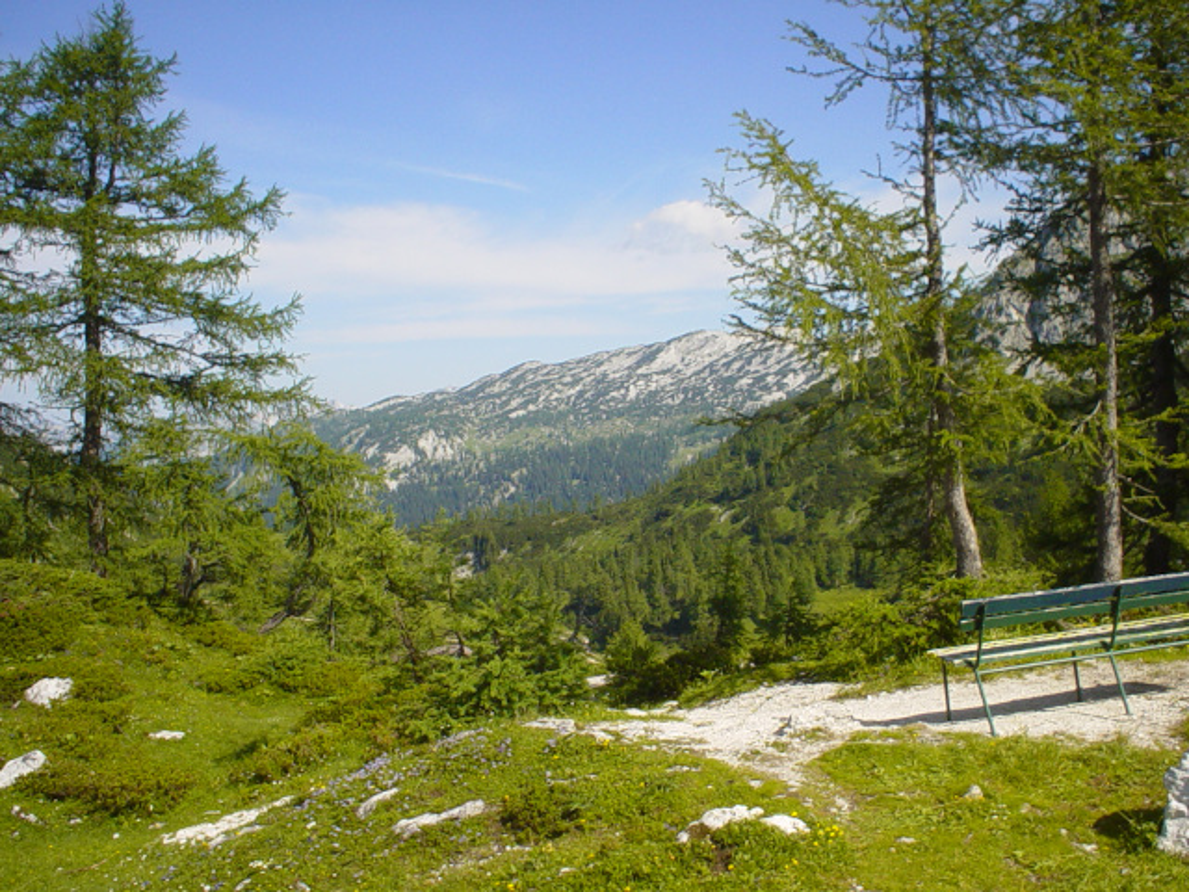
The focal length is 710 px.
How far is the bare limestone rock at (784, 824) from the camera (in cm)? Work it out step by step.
Edge pixels: (759, 819), (810, 831)
Real size ~ 40.5 cm
Size in the image = sqrt((810 - 759)**2 + (831 - 819)**2) = 52 px
Distance from the camera = focal length * real size / size in the image = 710 * 40.5 / 52 = 553.0 cm
